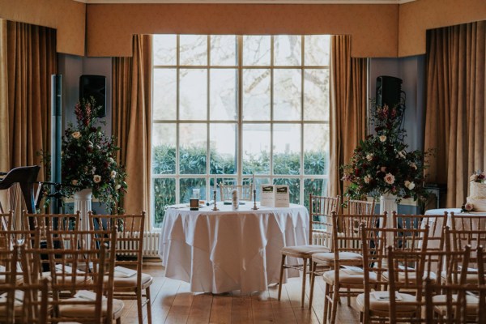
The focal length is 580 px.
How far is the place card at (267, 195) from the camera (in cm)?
671.9
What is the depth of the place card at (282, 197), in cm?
664.1
